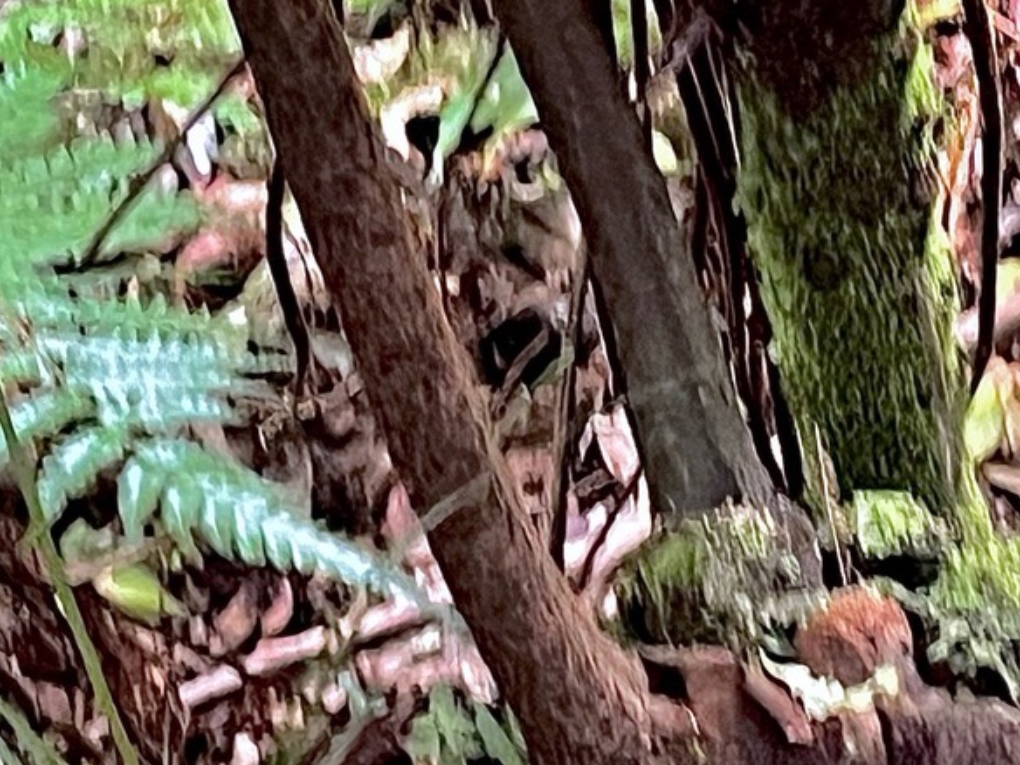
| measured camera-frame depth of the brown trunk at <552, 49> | 91 centimetres |
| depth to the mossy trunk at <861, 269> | 97 centimetres |
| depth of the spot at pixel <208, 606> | 97 centimetres |
